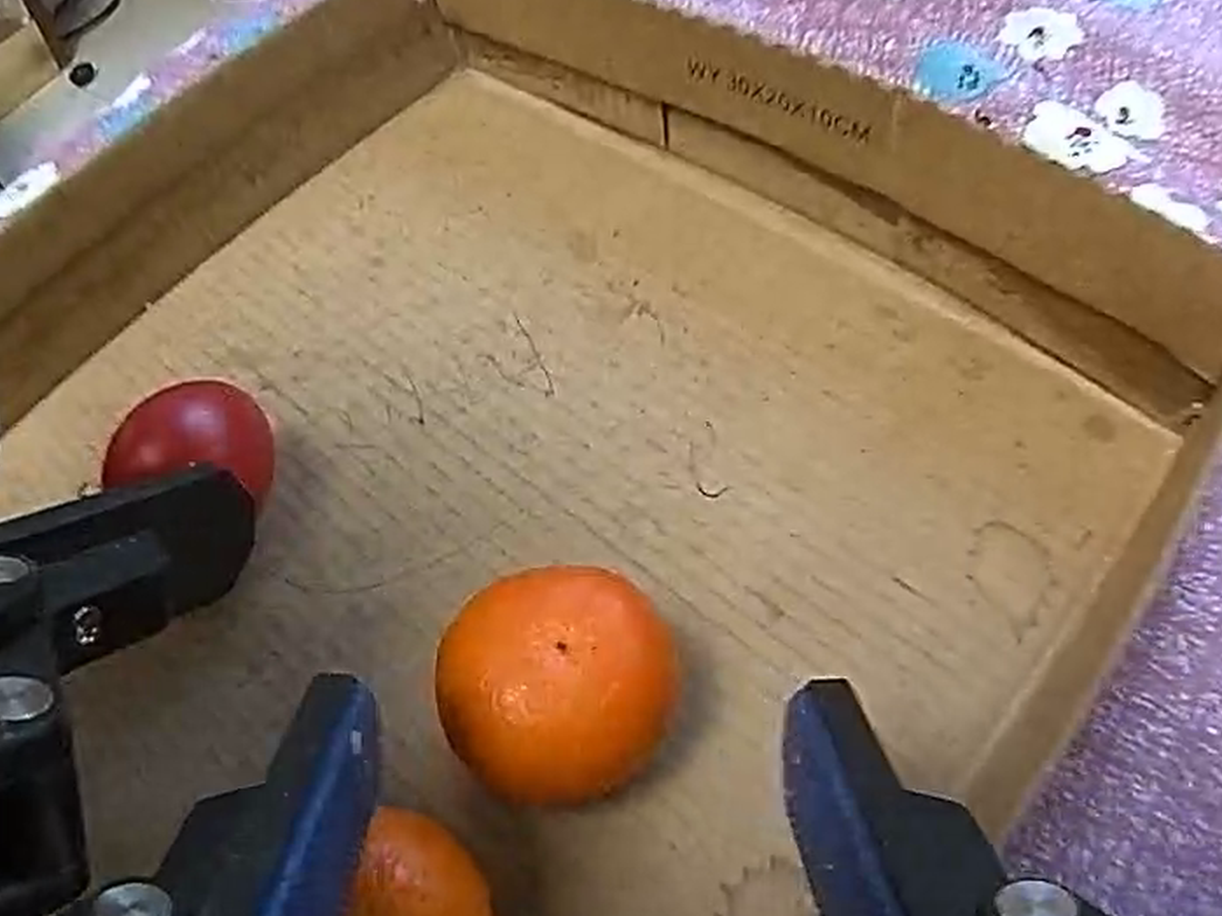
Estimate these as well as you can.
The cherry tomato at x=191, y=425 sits 17.1 cm from the camera.
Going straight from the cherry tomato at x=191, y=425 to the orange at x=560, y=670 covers 7.7 cm.
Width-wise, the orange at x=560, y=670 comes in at 3.3 cm.
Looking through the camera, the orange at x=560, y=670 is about 13.9 cm away.
